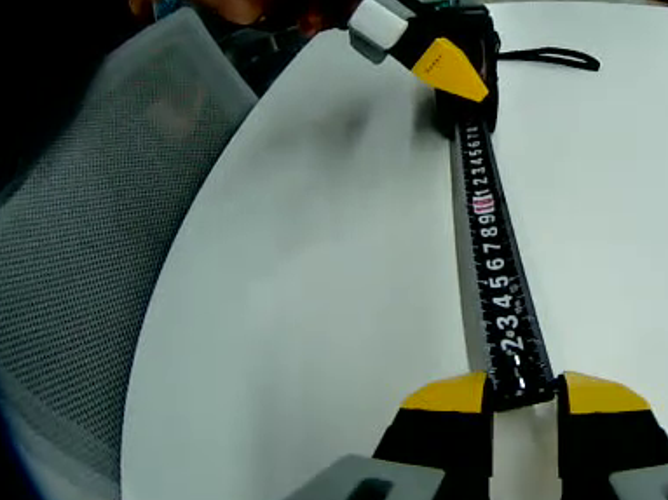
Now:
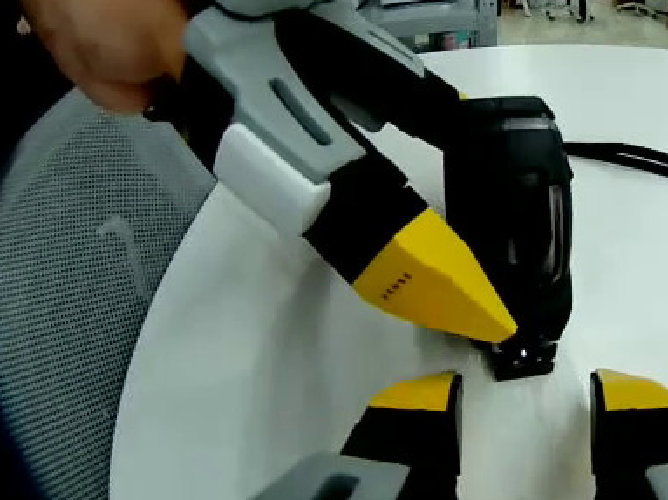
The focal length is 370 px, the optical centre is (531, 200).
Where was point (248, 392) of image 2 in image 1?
[297, 183]
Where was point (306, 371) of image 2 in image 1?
[339, 164]
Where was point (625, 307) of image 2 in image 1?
[537, 125]
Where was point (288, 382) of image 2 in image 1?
[327, 171]
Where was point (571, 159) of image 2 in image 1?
[515, 63]
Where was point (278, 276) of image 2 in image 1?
[319, 129]
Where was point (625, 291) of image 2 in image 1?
[538, 118]
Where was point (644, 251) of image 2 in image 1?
[555, 103]
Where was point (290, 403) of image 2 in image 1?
[327, 180]
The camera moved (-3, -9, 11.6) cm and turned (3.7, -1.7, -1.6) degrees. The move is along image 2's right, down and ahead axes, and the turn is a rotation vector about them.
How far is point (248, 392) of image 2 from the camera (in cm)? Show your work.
Same point in image 1: (297, 183)
Lens distortion: too large to triangulate
Estimated depth ~ 11.4 cm
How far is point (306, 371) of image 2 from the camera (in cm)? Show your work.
Same point in image 1: (339, 164)
Lens distortion: too large to triangulate
Estimated depth ~ 12.9 cm
